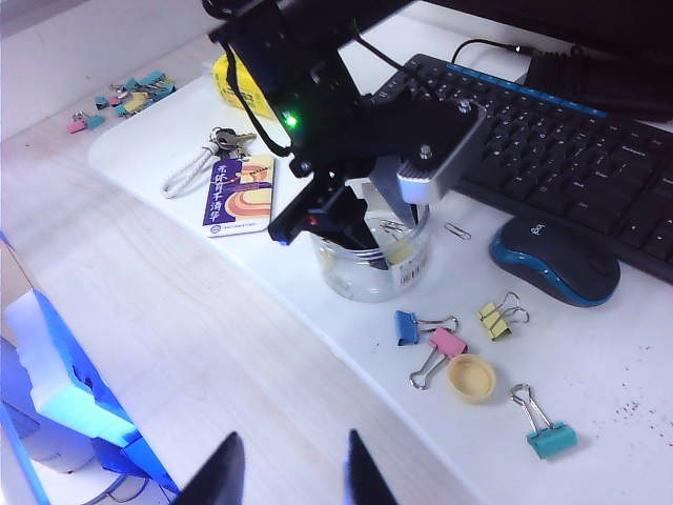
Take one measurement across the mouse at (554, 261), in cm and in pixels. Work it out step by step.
Actual size ~ 5.2 cm
Edges: (541, 288), (571, 228)
Size in pixels = sqrt((571 - 541)**2 + (288 - 228)**2) = 67 px
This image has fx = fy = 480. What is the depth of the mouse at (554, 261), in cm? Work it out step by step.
Distance = focal length * actual size / size in pixels = 480 * 5.2 / 67 = 37.3 cm
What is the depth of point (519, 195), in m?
0.42
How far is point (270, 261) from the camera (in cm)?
44.4
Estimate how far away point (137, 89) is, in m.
0.76
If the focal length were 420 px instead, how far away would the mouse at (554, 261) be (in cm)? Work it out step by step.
Distance = focal length * actual size / size in pixels = 420 * 5.2 / 67 = 32.6 cm
